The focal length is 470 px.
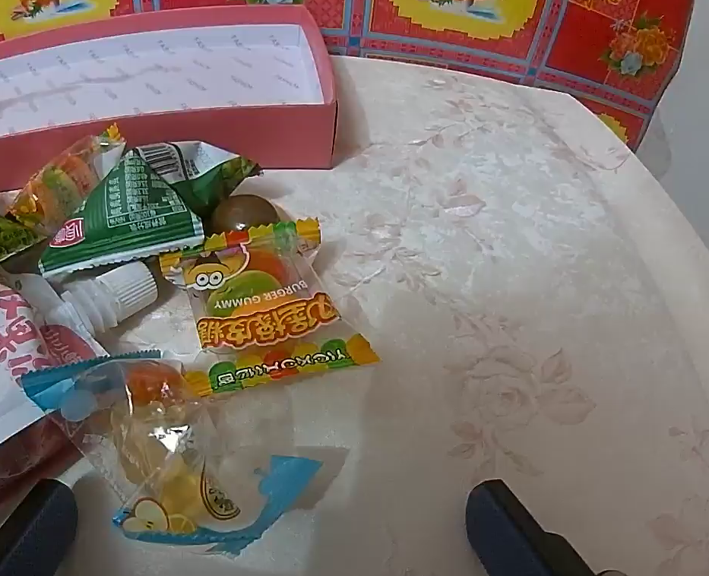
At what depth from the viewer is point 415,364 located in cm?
13.9

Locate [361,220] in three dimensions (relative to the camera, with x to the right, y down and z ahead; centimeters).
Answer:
(0.3, -2.6, 18.1)

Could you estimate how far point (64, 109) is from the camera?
0.223 metres

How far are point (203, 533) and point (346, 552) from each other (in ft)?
0.115

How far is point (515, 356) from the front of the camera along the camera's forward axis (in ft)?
0.482

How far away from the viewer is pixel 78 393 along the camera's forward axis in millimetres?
82

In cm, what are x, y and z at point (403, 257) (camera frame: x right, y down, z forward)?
(1.8, -1.1, 17.0)

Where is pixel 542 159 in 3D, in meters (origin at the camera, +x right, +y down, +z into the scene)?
(0.105, -0.072, 0.237)

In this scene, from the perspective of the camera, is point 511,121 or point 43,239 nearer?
point 43,239

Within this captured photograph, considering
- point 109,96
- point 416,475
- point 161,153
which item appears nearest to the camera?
point 416,475

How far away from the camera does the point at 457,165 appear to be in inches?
8.65

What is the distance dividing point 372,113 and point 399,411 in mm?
178

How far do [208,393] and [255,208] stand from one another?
0.220 feet

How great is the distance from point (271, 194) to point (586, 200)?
0.517 feet

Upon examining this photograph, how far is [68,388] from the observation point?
0.081m

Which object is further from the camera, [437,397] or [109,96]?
[109,96]

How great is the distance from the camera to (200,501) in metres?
0.087

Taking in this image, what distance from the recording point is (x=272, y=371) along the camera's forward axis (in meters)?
0.112

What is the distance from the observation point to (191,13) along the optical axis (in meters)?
0.276

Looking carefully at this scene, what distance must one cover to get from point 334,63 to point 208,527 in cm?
29.9

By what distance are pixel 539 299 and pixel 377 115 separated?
0.139 metres

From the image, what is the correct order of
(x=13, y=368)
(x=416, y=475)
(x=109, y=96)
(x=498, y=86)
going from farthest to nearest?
(x=498, y=86) > (x=109, y=96) > (x=416, y=475) > (x=13, y=368)

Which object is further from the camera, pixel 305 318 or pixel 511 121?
pixel 511 121
